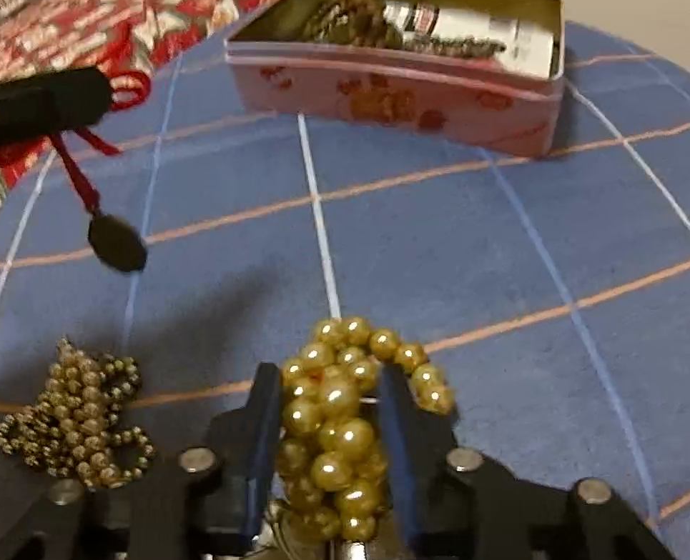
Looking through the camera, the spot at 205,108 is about 269mm away.
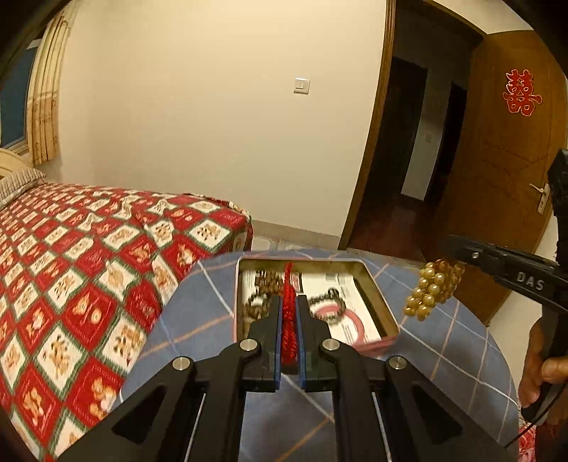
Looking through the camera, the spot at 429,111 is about 2090mm away.
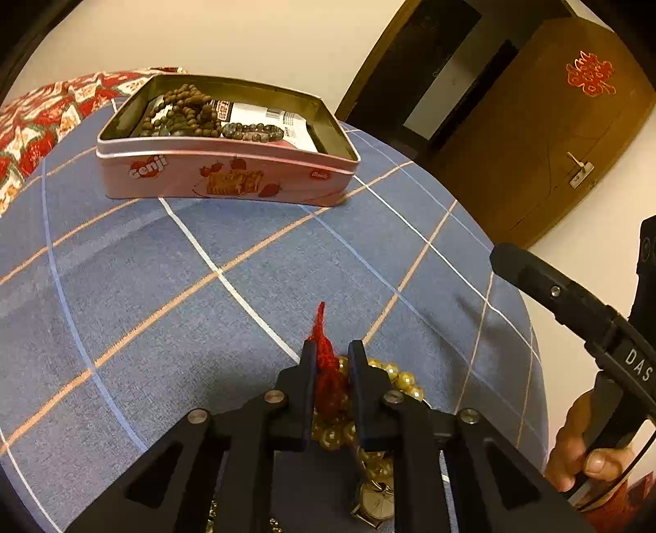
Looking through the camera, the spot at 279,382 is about 86mm away.
